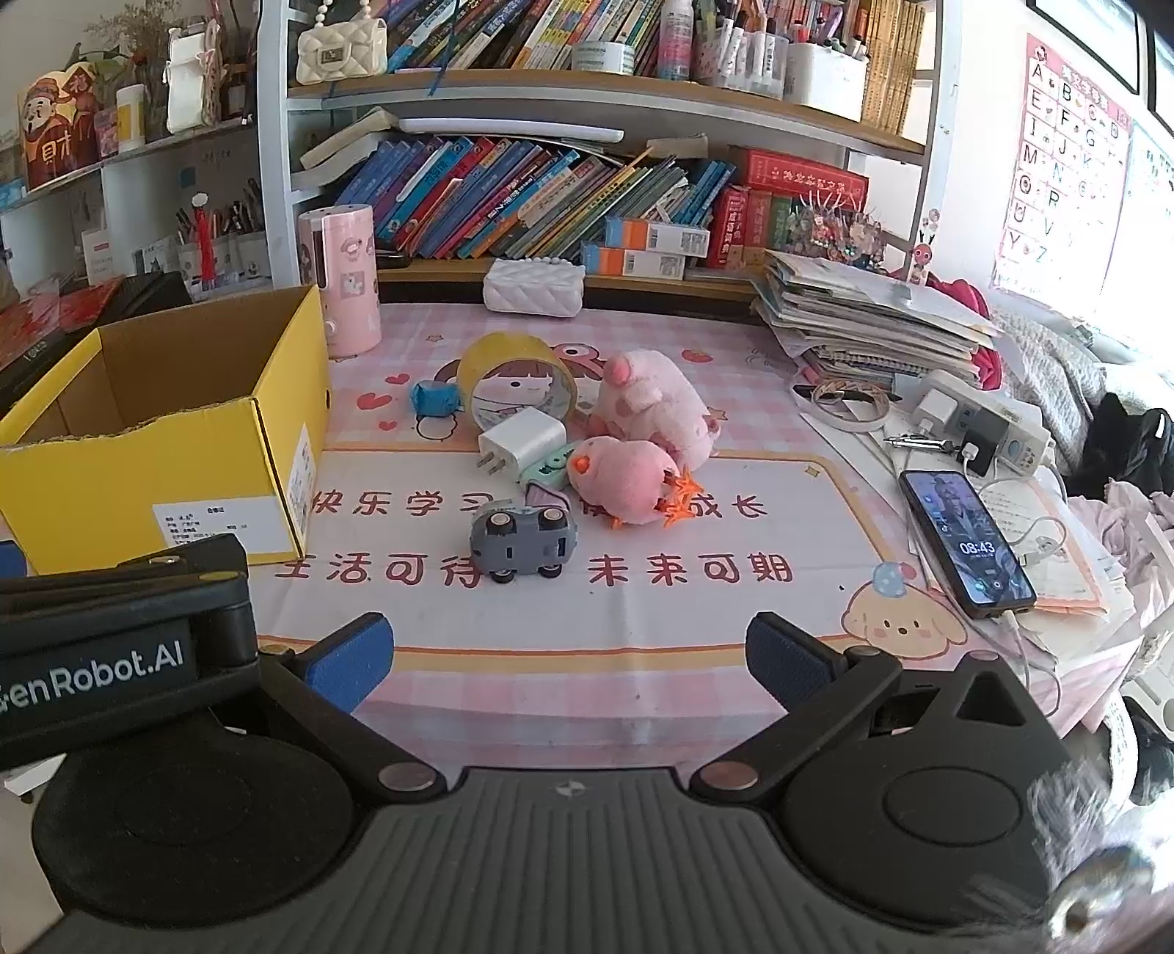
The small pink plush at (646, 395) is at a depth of 396 millimeters.
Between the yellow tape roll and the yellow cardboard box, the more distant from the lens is the yellow tape roll.
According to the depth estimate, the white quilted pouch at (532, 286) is 644 millimeters from the camera.
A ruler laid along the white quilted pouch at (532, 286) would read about 123 millimeters.
